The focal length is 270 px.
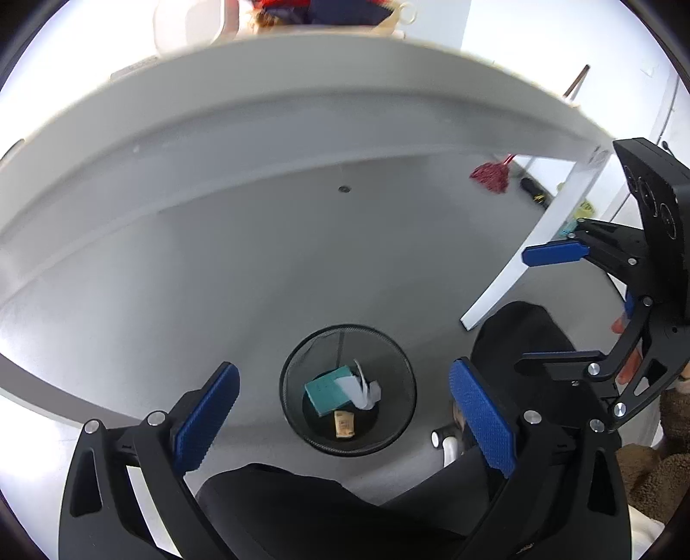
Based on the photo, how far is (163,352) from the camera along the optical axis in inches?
27.86

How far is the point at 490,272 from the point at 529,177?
1165 mm

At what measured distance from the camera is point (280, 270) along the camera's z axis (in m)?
0.93

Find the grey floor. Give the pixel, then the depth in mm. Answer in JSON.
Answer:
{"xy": [216, 276], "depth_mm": 891}

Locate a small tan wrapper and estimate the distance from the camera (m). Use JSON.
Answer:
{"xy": [344, 424], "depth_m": 0.596}

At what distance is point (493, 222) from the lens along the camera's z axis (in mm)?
1200

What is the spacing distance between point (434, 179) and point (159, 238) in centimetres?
144.9

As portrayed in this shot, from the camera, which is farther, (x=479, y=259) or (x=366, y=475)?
(x=479, y=259)

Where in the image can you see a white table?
(302,99)

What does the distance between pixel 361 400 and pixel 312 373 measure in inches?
5.38

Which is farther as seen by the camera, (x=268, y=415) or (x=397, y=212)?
(x=397, y=212)

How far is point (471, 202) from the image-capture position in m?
1.27

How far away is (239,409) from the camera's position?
25.54 inches

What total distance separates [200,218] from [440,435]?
124.4 cm

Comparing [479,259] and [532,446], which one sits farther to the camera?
[479,259]

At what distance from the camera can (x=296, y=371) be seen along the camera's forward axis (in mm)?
528

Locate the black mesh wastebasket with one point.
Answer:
(298, 371)

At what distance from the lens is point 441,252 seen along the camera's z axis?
1.04 metres

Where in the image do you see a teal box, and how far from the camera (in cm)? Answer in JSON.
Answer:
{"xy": [330, 390], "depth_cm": 61.1}

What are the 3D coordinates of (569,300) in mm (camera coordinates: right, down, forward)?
(1094, 71, 951)

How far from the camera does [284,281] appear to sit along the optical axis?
0.90 m

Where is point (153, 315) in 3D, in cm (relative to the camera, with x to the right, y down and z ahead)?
(-68.9, 10.5, 77.5)
